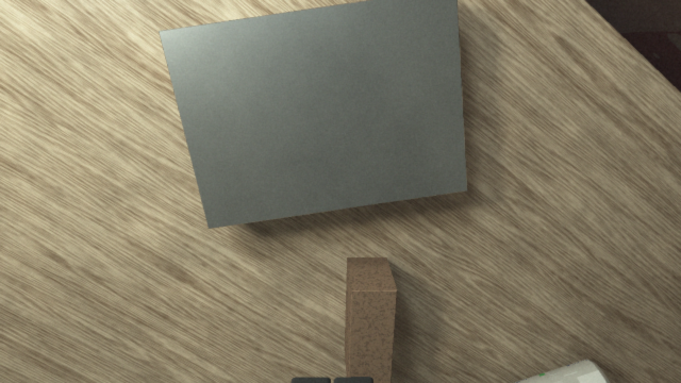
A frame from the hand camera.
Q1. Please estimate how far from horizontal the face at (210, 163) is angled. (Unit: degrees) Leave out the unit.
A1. 0

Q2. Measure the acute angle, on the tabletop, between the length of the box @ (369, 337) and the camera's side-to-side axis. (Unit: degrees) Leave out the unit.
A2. 89

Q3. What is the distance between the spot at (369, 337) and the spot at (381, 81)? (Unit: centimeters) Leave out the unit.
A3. 25.6

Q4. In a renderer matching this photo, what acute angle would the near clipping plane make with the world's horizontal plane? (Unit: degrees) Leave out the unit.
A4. 18

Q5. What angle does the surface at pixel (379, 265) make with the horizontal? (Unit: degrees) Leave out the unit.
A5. 90

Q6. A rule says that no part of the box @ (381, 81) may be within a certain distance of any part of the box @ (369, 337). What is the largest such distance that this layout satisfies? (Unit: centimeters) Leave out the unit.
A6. 8.1

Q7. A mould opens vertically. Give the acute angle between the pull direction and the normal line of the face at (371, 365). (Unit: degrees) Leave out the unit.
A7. 0

